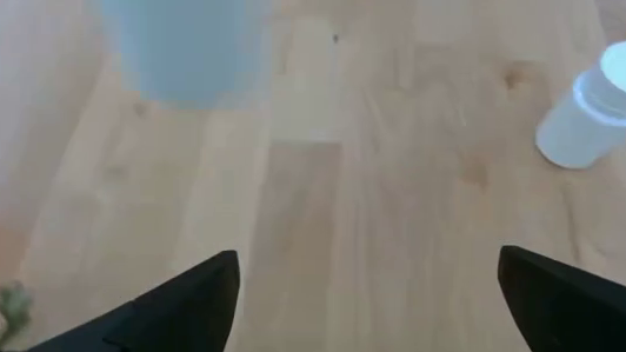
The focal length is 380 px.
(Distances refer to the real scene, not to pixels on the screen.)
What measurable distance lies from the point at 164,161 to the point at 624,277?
11.34 inches

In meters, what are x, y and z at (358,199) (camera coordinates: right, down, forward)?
(0.028, 0.015, 0.236)

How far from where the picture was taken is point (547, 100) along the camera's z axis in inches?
10.06

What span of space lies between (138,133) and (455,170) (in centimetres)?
21.7

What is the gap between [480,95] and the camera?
262 millimetres

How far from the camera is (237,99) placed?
0.914ft

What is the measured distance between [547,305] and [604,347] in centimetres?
1.5

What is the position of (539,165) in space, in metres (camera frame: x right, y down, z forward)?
(0.144, -0.007, 0.235)

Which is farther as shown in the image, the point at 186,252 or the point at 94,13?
the point at 94,13

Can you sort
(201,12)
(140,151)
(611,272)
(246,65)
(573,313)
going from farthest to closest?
(201,12) → (246,65) → (140,151) → (611,272) → (573,313)

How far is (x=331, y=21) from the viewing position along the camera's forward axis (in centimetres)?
30.5

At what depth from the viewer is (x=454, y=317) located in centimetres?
20.0

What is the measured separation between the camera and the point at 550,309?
3.17 inches

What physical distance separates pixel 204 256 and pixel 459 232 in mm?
153

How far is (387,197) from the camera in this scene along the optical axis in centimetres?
23.5

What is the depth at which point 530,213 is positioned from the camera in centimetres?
22.2

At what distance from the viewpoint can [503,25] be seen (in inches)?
11.37

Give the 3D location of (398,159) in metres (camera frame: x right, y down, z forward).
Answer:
(0.056, -0.011, 0.246)

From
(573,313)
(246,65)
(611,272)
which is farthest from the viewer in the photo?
(246,65)

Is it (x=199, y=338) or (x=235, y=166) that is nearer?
(x=199, y=338)

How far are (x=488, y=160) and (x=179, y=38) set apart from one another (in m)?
0.249

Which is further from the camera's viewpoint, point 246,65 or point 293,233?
point 246,65

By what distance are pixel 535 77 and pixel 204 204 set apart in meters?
0.245
